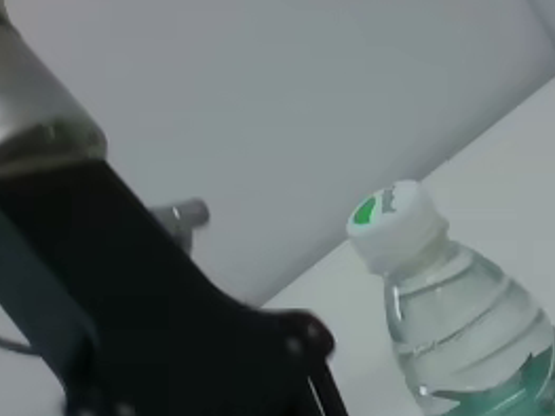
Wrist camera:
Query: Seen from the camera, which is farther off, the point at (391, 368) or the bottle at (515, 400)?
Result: The point at (391, 368), I'd say.
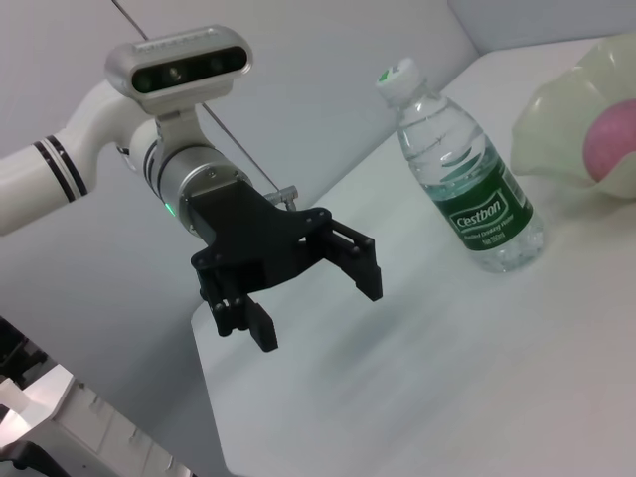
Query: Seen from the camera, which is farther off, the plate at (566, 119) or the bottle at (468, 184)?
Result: The plate, I'd say.
